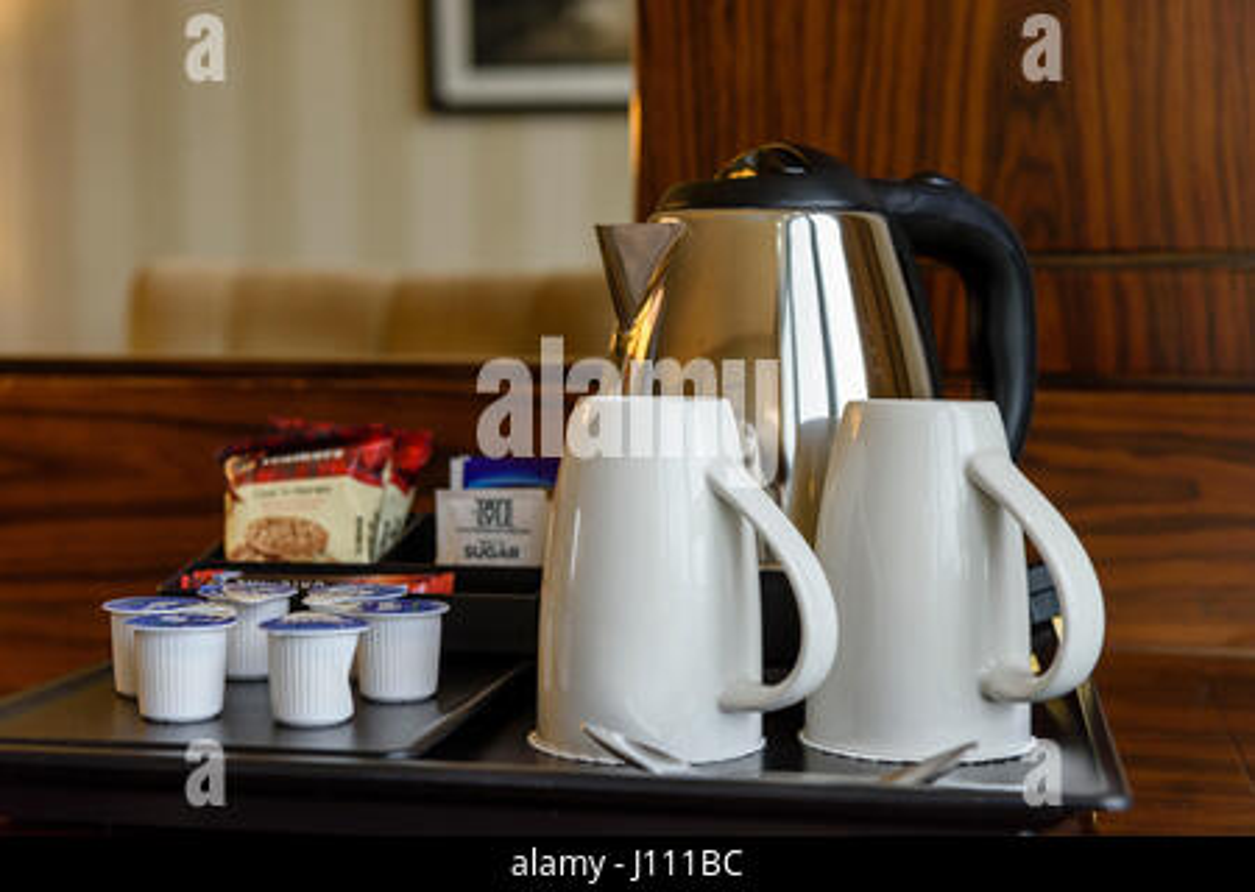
**Who is nearer to the camera, the white ceramic mug seen at 665,586 or the black kettle lid seen at 776,182?**
The white ceramic mug.

**Which is closer to the camera if you compare the biscuit packet seen at 305,494 and the milk capsule with blue lid seen at 310,667?**
The milk capsule with blue lid.

**What's the depth of the electric kettle in this frame (meters)?**
Approximately 0.893 m.

**Estimate depth: the spot at 935,224. Measure in meters.**
Approximately 0.964 m.

